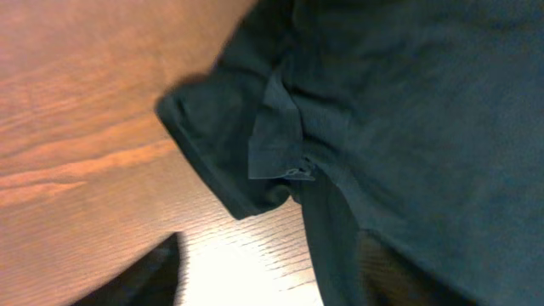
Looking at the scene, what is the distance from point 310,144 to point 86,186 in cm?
23.0

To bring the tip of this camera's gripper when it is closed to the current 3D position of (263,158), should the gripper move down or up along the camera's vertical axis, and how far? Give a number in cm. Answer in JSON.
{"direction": "up", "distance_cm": 2.9}

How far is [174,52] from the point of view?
272 millimetres

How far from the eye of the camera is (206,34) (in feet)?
0.886

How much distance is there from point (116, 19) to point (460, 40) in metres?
0.314

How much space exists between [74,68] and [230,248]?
0.241 metres

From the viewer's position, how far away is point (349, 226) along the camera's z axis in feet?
0.822

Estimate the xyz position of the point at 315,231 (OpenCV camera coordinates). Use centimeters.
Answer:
(4.4, 7.5, 26.1)

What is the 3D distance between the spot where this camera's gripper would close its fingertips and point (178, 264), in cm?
3.0

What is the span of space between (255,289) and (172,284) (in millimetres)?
212

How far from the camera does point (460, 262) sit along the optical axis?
0.239m

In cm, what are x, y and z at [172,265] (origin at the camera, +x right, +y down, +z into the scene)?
(-2.7, 3.2, 7.8)

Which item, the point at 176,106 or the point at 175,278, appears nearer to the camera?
the point at 175,278

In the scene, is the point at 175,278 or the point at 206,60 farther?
the point at 206,60

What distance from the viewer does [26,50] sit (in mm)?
278

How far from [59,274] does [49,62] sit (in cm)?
21.8

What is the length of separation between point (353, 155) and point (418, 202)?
70 mm

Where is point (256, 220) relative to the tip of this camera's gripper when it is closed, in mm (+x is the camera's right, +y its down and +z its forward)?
(-13, 33, 177)

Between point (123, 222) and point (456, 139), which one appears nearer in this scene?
point (456, 139)

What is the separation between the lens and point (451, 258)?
0.784 ft

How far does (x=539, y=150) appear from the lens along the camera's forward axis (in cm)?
22.2

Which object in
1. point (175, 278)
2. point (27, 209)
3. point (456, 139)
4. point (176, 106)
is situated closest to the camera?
point (175, 278)

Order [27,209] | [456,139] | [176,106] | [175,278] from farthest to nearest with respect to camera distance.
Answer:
[27,209]
[176,106]
[456,139]
[175,278]

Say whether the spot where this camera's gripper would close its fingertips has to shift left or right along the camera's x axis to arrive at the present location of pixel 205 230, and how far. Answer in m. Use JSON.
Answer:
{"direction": "left", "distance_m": 0.064}

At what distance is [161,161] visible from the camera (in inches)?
10.81

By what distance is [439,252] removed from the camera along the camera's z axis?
0.240m

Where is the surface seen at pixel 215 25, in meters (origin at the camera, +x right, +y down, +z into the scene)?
(-0.053, -0.124, 0.269)
